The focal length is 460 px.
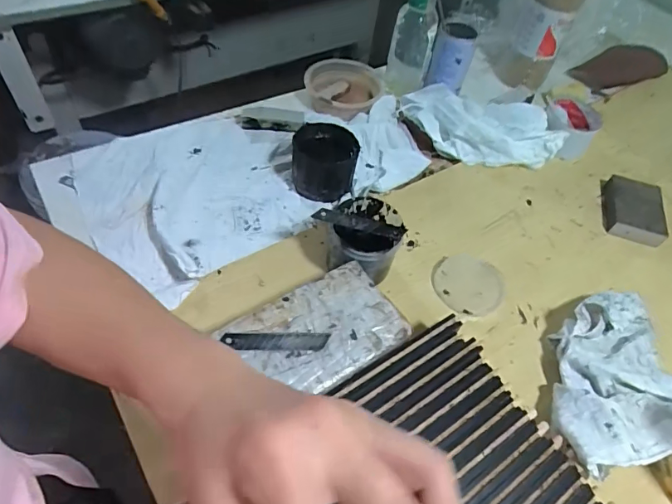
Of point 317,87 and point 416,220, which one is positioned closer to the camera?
point 416,220

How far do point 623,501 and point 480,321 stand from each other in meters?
0.205

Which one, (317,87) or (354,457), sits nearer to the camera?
(354,457)

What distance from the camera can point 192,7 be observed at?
1002 mm

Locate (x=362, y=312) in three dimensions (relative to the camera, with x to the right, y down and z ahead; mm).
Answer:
(25, 58, 449)

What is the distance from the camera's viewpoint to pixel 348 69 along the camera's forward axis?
79.1cm

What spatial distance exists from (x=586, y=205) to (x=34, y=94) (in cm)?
100.6

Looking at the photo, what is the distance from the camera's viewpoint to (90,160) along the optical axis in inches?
24.80

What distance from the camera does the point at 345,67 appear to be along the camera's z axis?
0.793 m

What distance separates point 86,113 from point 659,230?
1410 mm

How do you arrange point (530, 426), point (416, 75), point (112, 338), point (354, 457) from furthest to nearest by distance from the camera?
1. point (416, 75)
2. point (530, 426)
3. point (112, 338)
4. point (354, 457)

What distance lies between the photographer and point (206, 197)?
0.614m

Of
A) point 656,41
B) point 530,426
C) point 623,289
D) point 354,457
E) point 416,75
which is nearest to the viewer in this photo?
point 354,457

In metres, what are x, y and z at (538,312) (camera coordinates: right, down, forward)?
(0.242, 0.072, 0.554)

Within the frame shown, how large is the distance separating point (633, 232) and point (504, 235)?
0.586 ft

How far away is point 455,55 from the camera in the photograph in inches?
29.75

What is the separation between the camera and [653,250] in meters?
0.621

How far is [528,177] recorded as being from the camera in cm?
70.4

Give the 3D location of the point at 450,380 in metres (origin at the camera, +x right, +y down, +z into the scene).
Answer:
(0.107, 0.120, 0.432)

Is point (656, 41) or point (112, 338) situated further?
point (656, 41)

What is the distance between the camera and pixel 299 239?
58.4 cm

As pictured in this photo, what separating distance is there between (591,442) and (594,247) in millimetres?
300

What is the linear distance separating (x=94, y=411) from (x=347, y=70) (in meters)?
0.900
